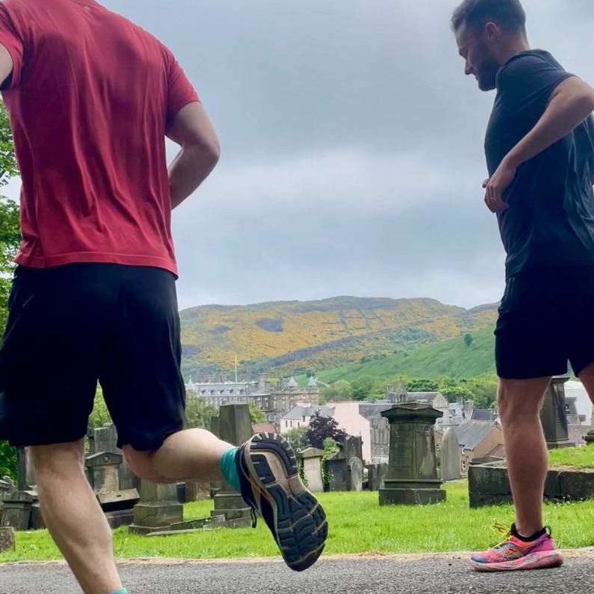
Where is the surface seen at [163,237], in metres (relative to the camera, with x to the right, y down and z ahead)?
(-0.35, -0.16, 2.34)

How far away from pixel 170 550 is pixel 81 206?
6384mm

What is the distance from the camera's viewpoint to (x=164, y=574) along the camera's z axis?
5561mm

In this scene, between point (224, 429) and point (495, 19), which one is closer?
point (495, 19)

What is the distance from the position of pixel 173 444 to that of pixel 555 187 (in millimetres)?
1600

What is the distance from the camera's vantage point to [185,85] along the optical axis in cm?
254

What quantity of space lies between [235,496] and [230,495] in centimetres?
21

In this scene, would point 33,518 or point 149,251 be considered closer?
point 149,251

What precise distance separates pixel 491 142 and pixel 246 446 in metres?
1.69

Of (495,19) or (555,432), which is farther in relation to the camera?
(555,432)

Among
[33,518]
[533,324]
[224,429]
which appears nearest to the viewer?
[533,324]

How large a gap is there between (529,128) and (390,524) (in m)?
5.94

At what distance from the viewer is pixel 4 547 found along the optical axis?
33.0ft

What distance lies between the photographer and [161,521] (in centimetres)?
1101

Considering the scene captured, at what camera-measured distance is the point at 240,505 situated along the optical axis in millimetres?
10954

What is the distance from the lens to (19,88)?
7.27 ft

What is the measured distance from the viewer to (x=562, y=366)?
2.87m

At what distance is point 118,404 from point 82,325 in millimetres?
224

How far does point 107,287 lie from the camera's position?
2.15 m

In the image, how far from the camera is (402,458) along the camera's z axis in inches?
473

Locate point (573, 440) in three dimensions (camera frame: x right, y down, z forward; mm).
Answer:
(4812, 2497, 15194)

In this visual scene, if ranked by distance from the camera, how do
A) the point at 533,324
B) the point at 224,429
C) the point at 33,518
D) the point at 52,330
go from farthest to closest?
the point at 33,518 → the point at 224,429 → the point at 533,324 → the point at 52,330

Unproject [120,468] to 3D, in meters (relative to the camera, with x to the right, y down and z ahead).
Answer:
(-3.02, 2.93, 15.17)
